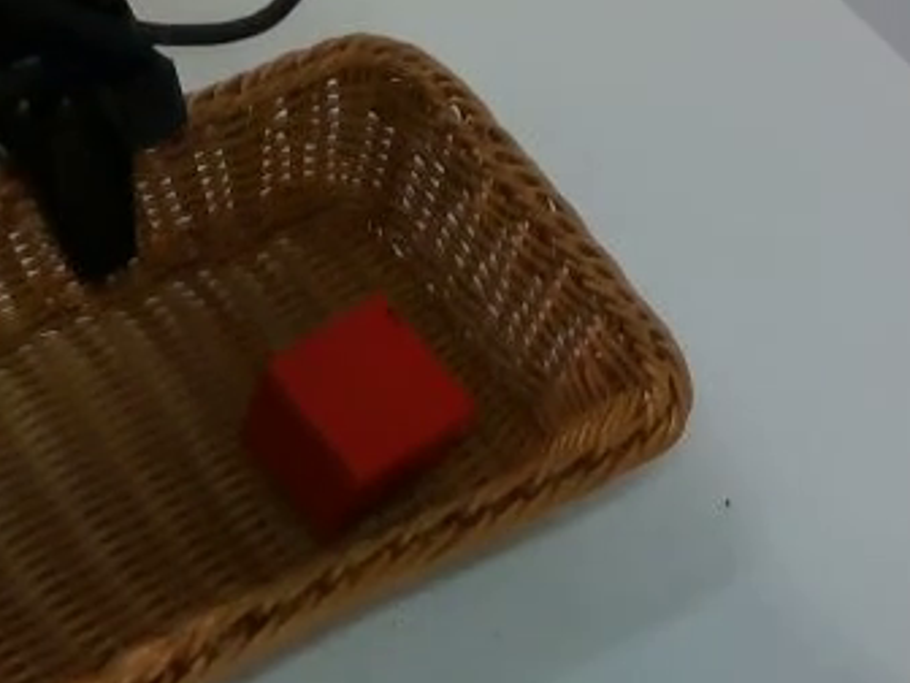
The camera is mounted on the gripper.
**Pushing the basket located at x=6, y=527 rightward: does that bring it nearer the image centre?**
yes

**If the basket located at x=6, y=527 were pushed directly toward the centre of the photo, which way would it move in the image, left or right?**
right

